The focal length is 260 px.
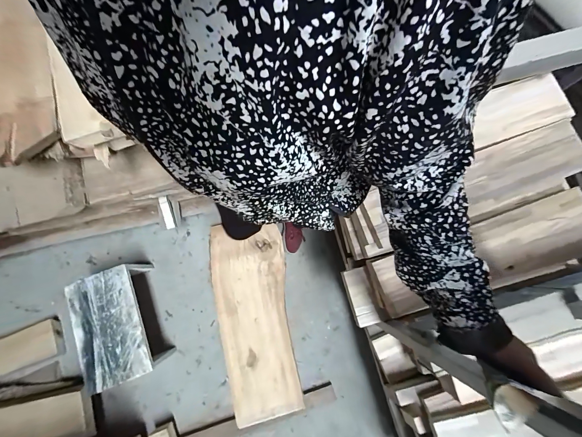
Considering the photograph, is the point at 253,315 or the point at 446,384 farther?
the point at 253,315

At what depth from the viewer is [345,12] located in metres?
0.127

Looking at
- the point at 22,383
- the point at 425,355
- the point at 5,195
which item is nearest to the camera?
the point at 425,355

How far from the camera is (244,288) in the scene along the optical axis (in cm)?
116.0

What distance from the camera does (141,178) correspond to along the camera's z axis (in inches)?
33.65

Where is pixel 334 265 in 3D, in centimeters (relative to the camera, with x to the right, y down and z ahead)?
(20.9, 22.9, 126.5)

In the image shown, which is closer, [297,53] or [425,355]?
[297,53]

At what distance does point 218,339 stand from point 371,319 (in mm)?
724

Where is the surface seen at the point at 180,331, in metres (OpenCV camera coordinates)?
(-0.491, 0.500, 1.163)

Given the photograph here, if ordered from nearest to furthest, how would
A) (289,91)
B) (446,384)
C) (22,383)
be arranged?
(289,91), (446,384), (22,383)

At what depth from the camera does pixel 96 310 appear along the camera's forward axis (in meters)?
0.975

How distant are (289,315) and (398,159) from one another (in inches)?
40.83

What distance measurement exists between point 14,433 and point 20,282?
0.625 meters

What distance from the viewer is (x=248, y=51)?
144 millimetres

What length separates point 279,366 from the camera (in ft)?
3.548

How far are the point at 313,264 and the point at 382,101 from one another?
1123mm

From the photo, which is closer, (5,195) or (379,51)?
(379,51)

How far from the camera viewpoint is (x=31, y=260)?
4.064 ft

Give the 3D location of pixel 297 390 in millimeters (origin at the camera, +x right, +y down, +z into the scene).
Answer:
(26, 694, 1057)

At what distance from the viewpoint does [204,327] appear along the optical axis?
1.165m

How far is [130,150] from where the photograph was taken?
0.867 meters

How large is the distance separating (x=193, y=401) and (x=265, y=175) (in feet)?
4.226

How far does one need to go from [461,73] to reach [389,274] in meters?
0.583
